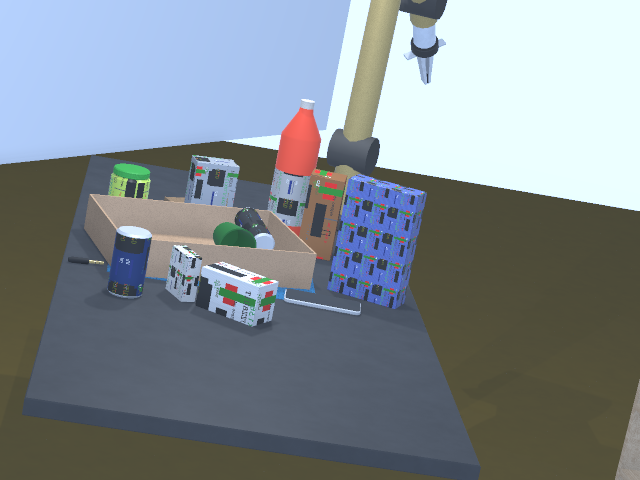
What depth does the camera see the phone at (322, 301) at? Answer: That's 3.38 m.
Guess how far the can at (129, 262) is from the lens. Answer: Roughly 3.17 m from the viewpoint.
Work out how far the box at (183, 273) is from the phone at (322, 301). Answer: About 0.30 m.
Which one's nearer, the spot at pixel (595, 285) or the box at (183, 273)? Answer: I'd say the box at (183, 273).
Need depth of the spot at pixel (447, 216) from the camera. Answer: About 7.42 m from the camera.
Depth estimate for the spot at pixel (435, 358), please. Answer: Maybe 3.19 m.
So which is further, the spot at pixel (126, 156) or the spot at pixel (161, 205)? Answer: The spot at pixel (126, 156), it's more distant.
